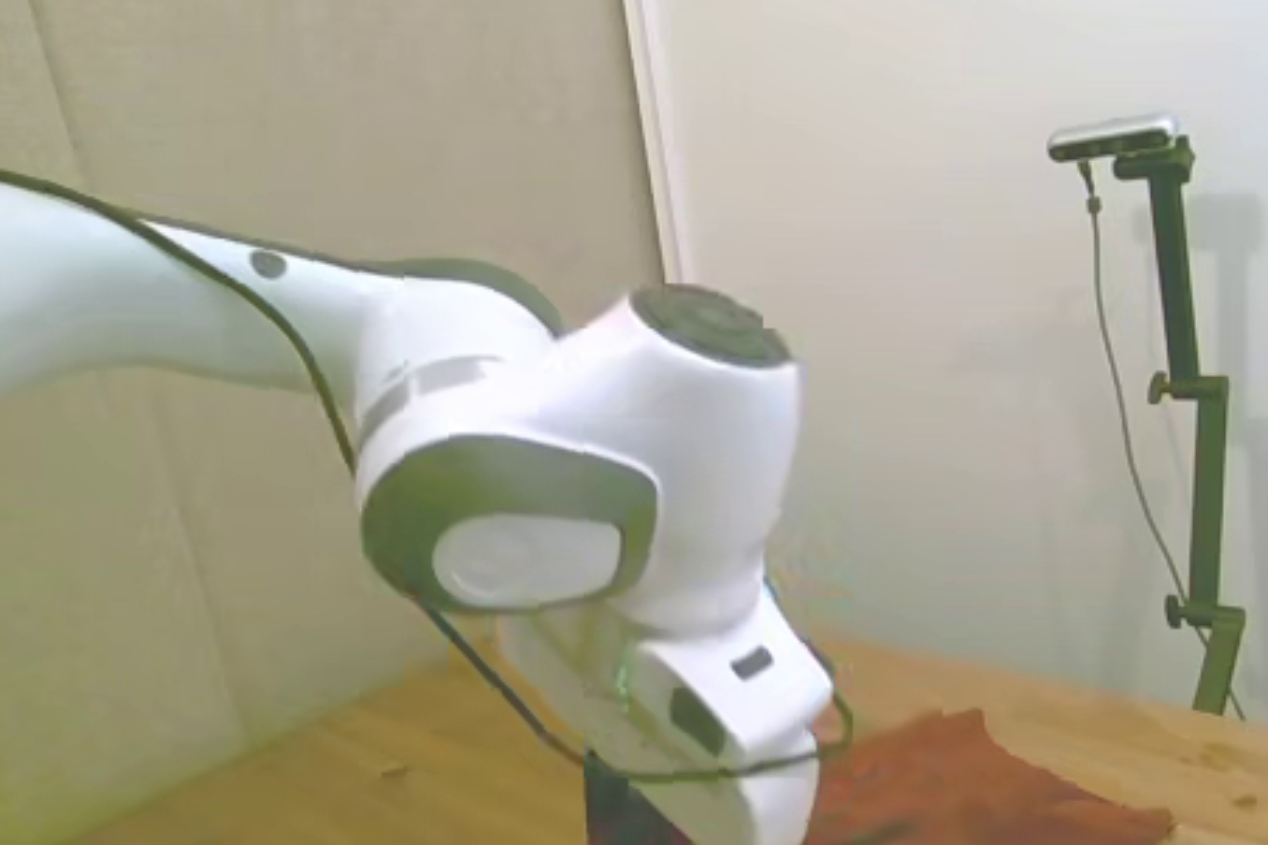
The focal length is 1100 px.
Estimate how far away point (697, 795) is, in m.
0.516
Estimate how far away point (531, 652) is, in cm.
58.1
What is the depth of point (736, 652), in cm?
48.8
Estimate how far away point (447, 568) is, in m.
0.406
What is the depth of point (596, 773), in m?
0.585
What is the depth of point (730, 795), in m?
0.498
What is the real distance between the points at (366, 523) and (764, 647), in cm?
18.4
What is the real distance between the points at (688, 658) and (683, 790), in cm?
8.5
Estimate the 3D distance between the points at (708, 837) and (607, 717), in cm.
7.8
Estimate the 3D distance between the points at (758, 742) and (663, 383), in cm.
16.1
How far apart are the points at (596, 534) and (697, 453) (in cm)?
5.0
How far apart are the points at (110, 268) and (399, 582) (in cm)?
15.8
